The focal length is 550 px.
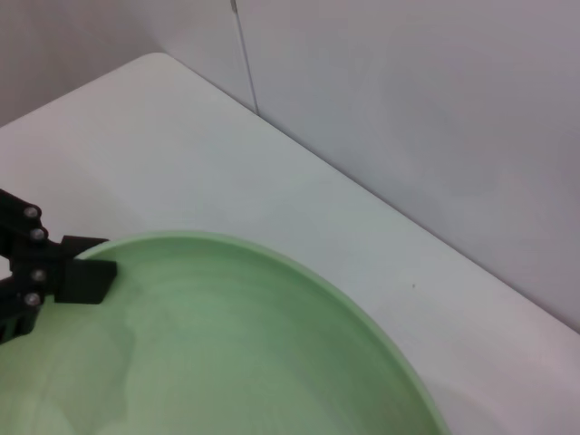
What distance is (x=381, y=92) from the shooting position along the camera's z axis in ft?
1.39

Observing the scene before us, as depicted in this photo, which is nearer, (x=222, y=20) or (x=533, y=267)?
(x=533, y=267)

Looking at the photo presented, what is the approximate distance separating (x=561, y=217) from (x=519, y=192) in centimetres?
3.0

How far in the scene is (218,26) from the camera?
0.57 metres

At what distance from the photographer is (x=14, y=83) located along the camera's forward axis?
1.12m

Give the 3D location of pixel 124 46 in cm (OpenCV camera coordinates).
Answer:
(-25.6, -25.7, 82.5)

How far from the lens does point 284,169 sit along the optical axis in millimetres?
548

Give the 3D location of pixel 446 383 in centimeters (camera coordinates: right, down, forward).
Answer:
(10.4, 11.4, 38.3)

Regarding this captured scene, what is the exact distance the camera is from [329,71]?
0.46 m

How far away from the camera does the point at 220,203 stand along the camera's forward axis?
52.6 centimetres

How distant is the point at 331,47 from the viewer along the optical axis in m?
0.44

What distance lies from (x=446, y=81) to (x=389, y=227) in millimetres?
155

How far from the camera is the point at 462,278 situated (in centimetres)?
43.9

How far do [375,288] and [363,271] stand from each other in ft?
0.06

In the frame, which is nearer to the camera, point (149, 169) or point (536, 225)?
point (536, 225)

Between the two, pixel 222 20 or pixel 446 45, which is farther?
pixel 222 20

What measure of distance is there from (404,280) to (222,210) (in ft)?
0.60

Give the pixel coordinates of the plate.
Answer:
(226, 344)
